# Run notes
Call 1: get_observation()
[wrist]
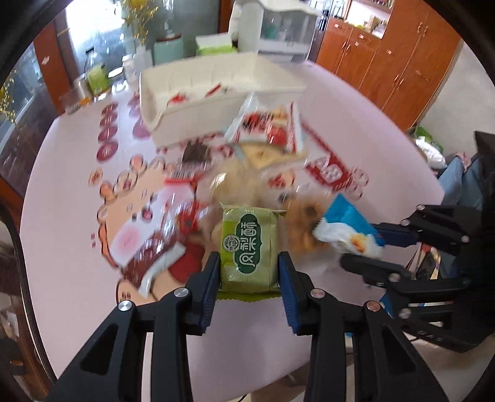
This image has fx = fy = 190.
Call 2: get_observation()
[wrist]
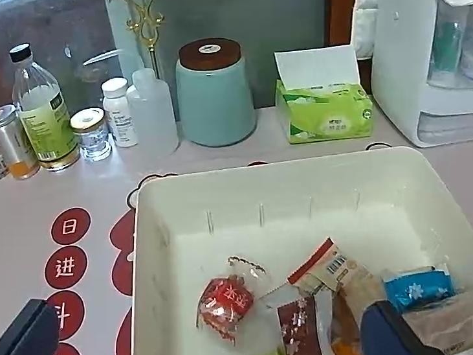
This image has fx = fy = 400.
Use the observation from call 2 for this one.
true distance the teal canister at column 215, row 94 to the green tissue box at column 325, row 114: 6.1 in
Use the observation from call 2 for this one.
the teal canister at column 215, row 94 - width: 4.0 in
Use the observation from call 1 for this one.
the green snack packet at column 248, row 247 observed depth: 4.5 in
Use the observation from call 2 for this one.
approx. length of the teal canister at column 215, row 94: 6.2 in
